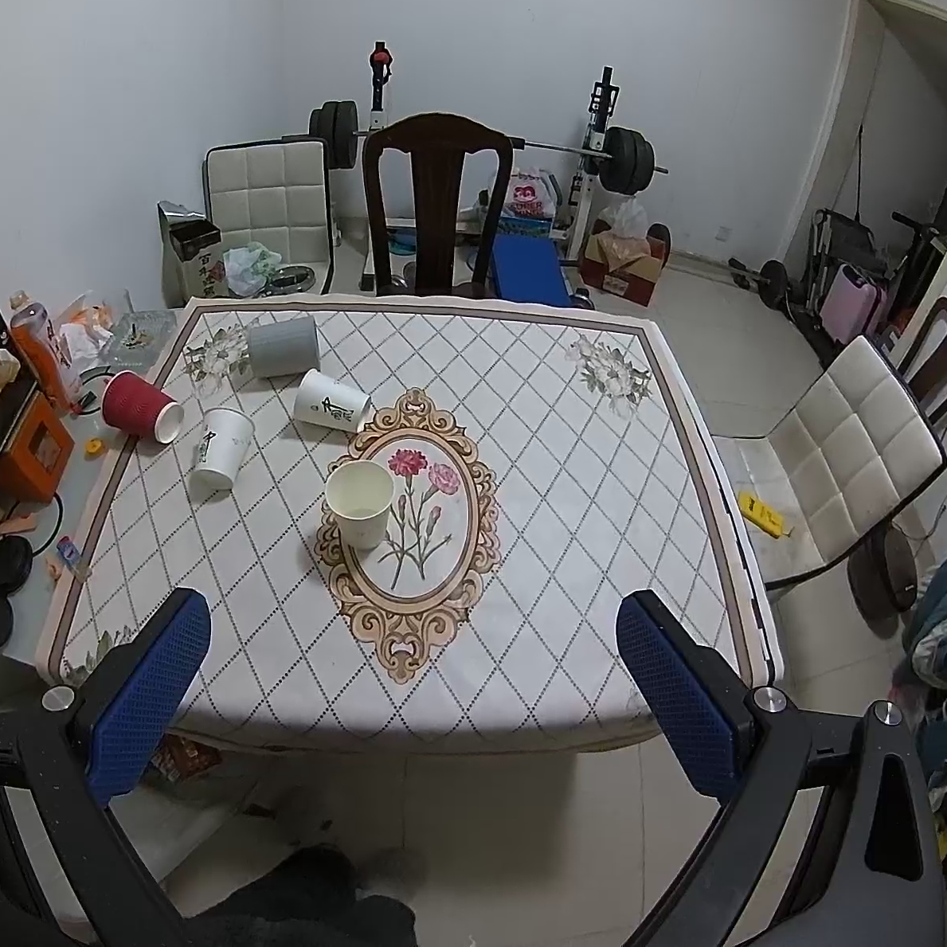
**Question:** Would the camera flash's light be stronger by the time it reached the red ribbed cup at (142, 406) than at the dark wooden chair at (436, 207)?
**Answer:** Yes.

**Question:** To tow the red ribbed cup at (142, 406) closer to the centre of the photo, which side of it should the rope be tied to, left or right?
**Answer:** Right.

**Question:** Suppose a depth-based mist overlay is applied to the picture. Which of the dark wooden chair at (436, 207) or the red ribbed cup at (142, 406) would be hidden less by the mist?
**Answer:** The red ribbed cup.

**Question:** Moving from the dark wooden chair at (436, 207) to the red ribbed cup at (142, 406), does the horizontal pixel coordinate increase?
**Answer:** No.

**Question:** Suppose a caption reads 'the grey cup at (283, 346) appears on the right side of the dark wooden chair at (436, 207)'. Is the caption in error?
**Answer:** Yes.

**Question:** After a vertical flip (top swapped with bottom), which half of the image would the white printed cup at (330, 402) be in, right or left?
**Answer:** Left.

